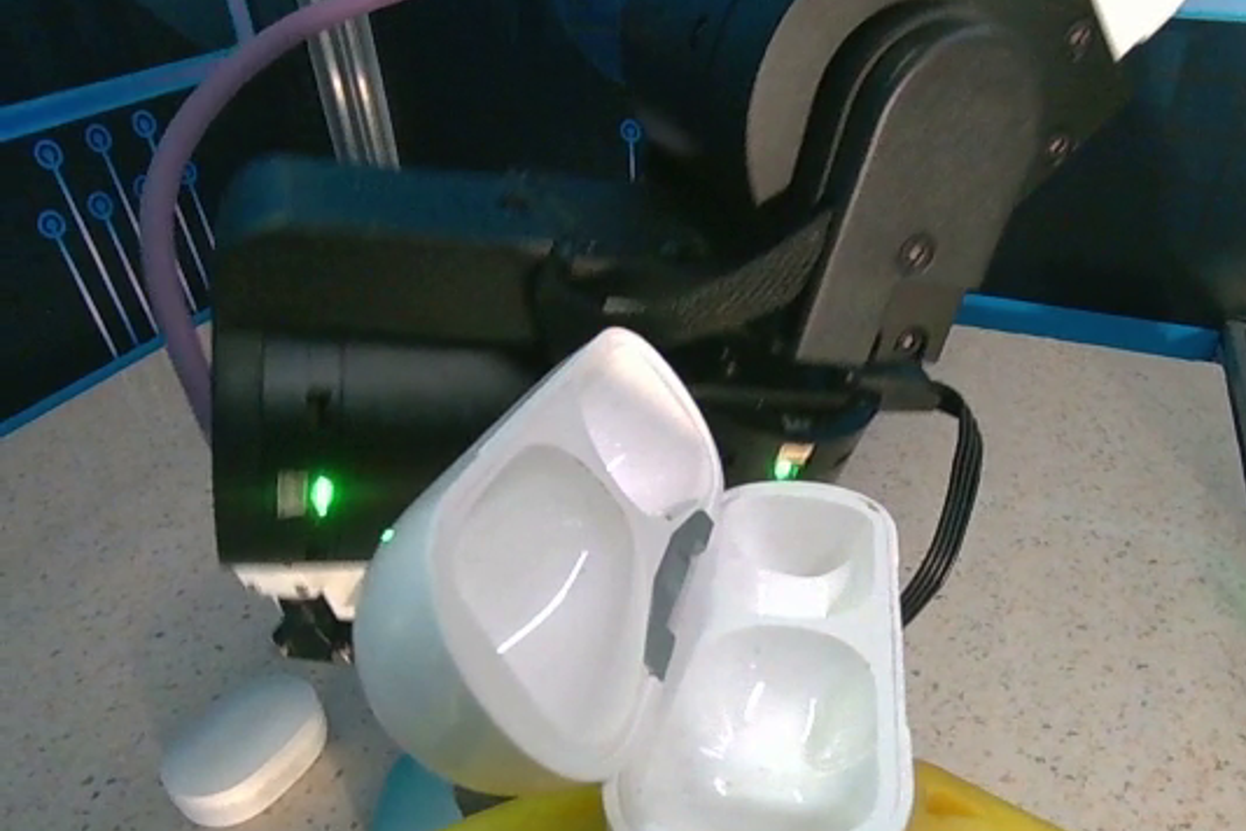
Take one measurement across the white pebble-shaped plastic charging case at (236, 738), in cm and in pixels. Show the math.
Real span ≈ 4.4 cm
Edge pixels: (211, 708), (284, 793)
Apparent span = √((284 - 211)² + (793 - 708)²) = 112 px
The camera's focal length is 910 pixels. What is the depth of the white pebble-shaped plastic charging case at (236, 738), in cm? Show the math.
Depth = focal length × real span / apparent span = 910 × 4.4 / 112 = 35.8 cm
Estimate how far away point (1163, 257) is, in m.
0.66
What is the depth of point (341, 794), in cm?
34.4
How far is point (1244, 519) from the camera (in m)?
0.48
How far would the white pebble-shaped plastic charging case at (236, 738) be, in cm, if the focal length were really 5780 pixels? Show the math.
Depth = focal length × real span / apparent span = 5780 × 4.4 / 112 = 227.1 cm
